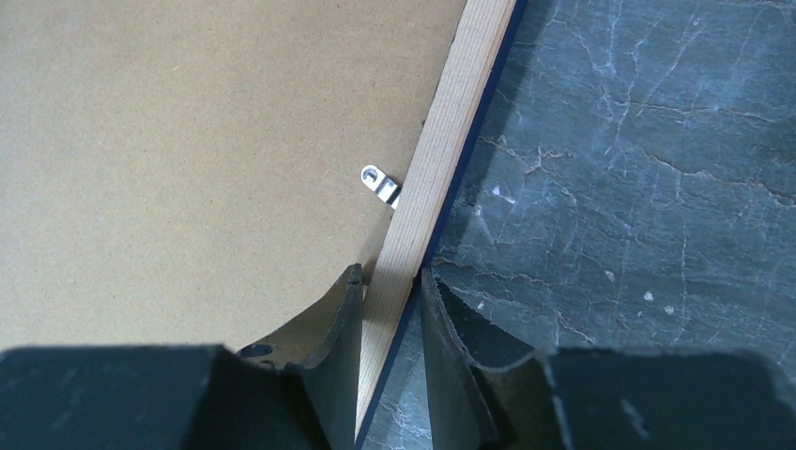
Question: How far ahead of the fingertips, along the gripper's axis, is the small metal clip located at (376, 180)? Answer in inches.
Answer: 1.1 in.

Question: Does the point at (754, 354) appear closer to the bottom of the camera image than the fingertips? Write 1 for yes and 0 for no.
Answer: 1.

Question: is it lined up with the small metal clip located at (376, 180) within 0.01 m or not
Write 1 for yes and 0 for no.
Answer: 0

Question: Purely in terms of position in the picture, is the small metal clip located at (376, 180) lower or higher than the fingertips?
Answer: Higher.

